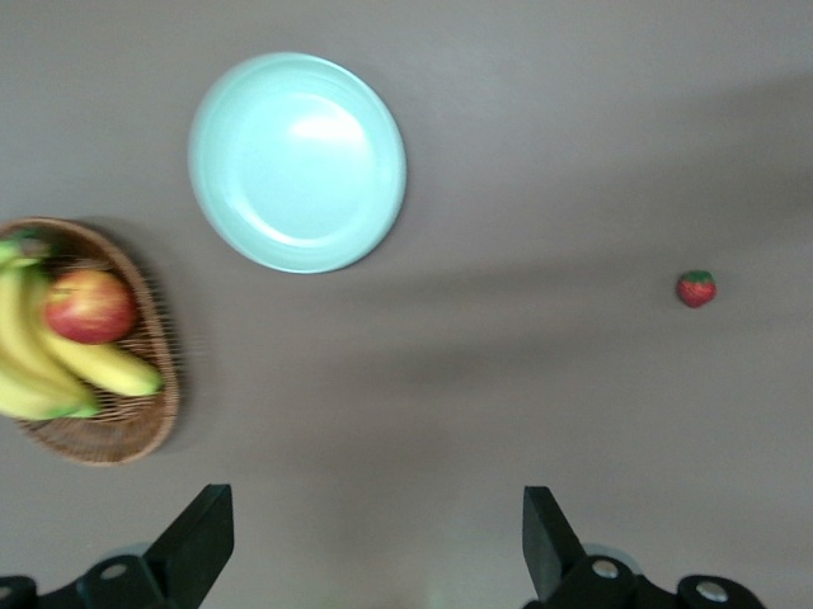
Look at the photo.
Query: After spinning the image half a turn, is the strawberry seen at (695, 284) on the left-hand side?
A. yes
B. no
Result: A
Query: Which vertical line of a 3x3 composition grid lies closer to the strawberry seen at (695, 284): left or right?
A. left
B. right
Result: B
